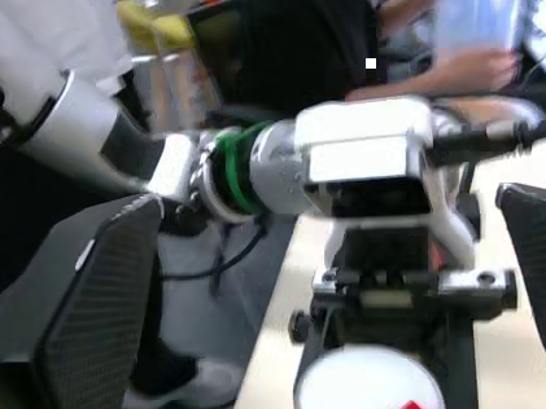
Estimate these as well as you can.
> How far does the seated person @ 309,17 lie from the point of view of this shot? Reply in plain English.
In camera coordinates, the seated person @ 309,17 has a depth of 84.8 centimeters.
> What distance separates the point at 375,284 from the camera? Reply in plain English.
The depth of the point at 375,284 is 20.2 centimeters.
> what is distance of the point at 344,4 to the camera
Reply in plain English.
Relative to the camera, the point at 344,4 sits at a depth of 86.5 centimeters.
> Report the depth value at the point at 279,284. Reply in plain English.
The z-distance from the camera to the point at 279,284 is 44.0 centimeters.
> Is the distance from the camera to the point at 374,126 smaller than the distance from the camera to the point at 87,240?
no
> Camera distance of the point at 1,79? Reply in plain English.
The point at 1,79 sits 28.6 centimeters from the camera.
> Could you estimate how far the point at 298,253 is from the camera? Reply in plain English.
The depth of the point at 298,253 is 47.9 centimeters.
